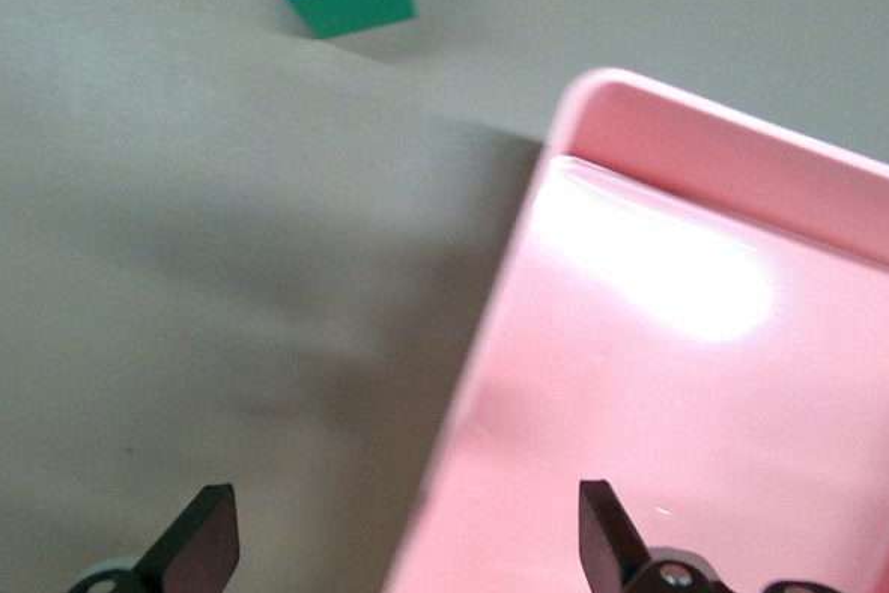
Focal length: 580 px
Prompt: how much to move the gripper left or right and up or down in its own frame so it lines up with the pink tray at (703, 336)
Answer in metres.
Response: right 0.134 metres; up 0.021 metres

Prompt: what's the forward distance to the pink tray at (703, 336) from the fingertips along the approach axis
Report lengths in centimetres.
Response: about 11.4 centimetres

